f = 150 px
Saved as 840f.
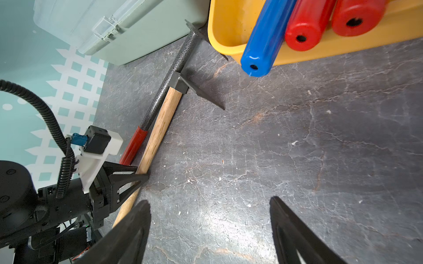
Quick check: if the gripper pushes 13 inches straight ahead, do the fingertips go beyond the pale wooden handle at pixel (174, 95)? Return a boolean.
true
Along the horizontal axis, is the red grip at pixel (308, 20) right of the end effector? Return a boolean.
true
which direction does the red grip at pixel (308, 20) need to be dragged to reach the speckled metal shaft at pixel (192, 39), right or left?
left
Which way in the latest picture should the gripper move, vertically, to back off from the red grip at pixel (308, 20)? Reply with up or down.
down
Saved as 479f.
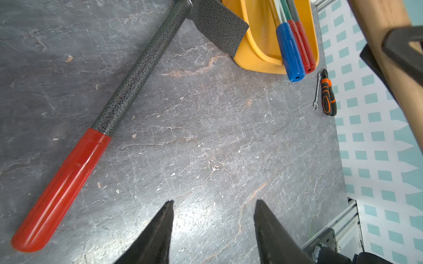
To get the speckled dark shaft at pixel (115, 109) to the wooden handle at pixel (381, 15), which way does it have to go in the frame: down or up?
up
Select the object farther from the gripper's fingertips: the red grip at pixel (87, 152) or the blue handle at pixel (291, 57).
the blue handle
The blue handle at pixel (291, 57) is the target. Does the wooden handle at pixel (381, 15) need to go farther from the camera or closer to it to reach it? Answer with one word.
farther
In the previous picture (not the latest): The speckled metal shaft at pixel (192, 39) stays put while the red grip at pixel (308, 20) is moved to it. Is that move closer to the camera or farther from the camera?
farther
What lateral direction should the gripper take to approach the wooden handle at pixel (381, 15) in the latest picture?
right
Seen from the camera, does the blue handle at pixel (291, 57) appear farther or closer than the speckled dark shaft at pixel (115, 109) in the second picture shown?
farther
